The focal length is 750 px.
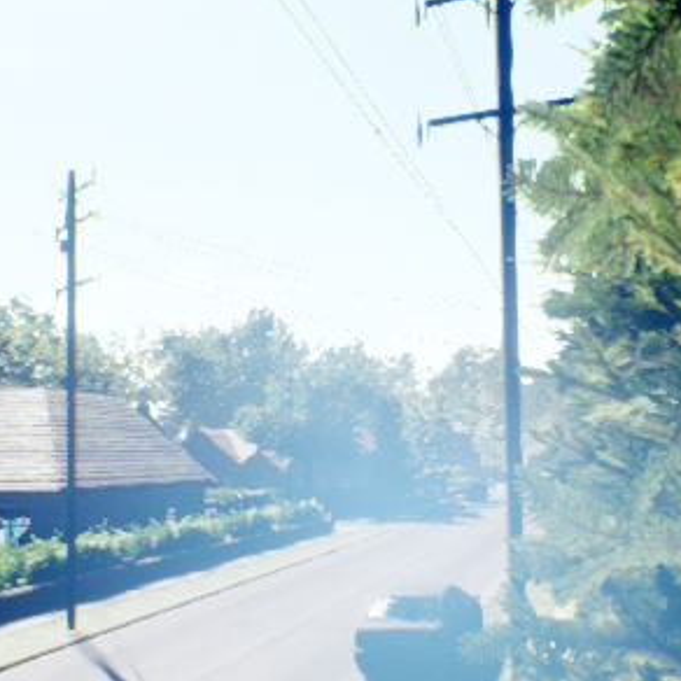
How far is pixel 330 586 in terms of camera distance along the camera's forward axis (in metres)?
24.9

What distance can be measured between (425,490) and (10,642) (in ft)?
180

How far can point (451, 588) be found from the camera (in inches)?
613

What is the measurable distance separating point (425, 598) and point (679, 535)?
47.2 ft

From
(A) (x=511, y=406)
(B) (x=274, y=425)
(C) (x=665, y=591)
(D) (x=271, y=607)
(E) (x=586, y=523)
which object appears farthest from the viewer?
(B) (x=274, y=425)

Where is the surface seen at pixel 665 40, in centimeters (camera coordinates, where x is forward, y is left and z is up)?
(136, -57, 51)

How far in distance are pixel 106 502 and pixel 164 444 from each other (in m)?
7.67

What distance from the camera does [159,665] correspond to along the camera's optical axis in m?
15.4

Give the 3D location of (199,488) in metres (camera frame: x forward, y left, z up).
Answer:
(35.91, 6.87, -7.46)

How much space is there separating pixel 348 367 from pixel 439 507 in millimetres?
14176

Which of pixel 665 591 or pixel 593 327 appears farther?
pixel 593 327

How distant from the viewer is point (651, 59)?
4.50 ft

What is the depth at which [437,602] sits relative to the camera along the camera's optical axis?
14.5 m

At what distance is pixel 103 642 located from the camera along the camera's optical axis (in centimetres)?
1765

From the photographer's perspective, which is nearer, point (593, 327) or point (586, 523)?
point (586, 523)

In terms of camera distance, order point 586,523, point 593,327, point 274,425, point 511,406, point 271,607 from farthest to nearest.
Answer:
point 274,425 → point 271,607 → point 511,406 → point 593,327 → point 586,523

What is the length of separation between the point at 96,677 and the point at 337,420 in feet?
165

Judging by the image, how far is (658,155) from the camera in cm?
185

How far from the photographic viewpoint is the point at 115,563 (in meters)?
25.9

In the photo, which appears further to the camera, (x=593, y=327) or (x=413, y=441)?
(x=413, y=441)

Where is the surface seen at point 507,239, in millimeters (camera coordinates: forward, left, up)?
(10077, -2217, 1263)

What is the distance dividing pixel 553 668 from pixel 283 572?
91.3 feet

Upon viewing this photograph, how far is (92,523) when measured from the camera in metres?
28.3
